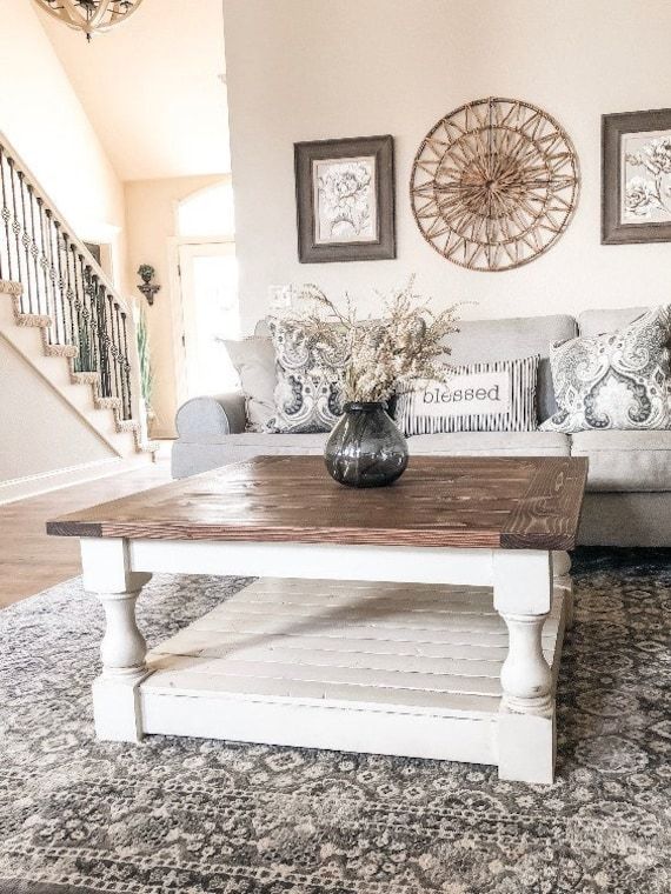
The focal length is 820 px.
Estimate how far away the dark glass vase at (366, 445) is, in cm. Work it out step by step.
Edge pixels: (366, 402), (366, 488)
True size: about 21.1 cm
Apparent size = 488 - 402 = 86 px
Distance from the camera = focal length * true size / apparent size = 820 * 21.1 / 86 = 201.2 cm
